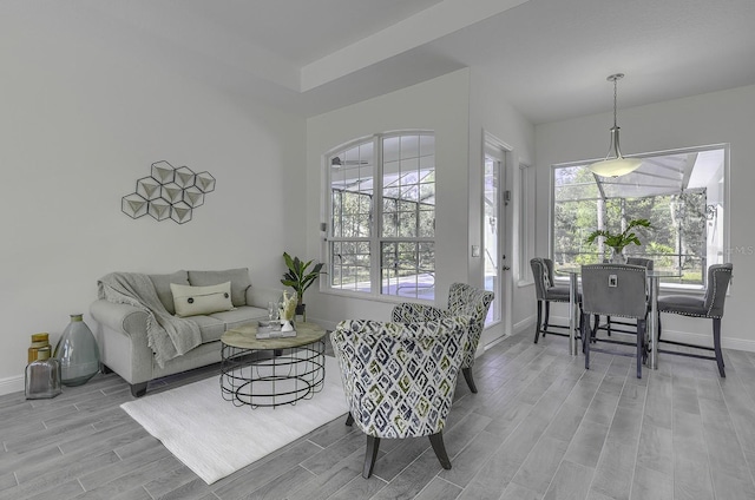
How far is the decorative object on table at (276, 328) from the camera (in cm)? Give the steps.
Opposite edges: (255, 332), (296, 330)
Actual span: about 30.7 cm
Span in pixels = sqrt((296 - 255)^2 + (332 - 330)^2) = 41 px
Focal length: about 370 px
Depth = focal length * actual span / span in pixels = 370 * 30.7 / 41 = 277.0 cm
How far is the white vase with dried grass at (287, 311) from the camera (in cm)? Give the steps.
Opposite edges: (287, 291), (283, 332)
Actual span: about 31.9 cm
Span in pixels = sqrt((287 - 283)^2 + (332 - 291)^2) = 41 px
Depth = focal length * actual span / span in pixels = 370 * 31.9 / 41 = 287.9 cm
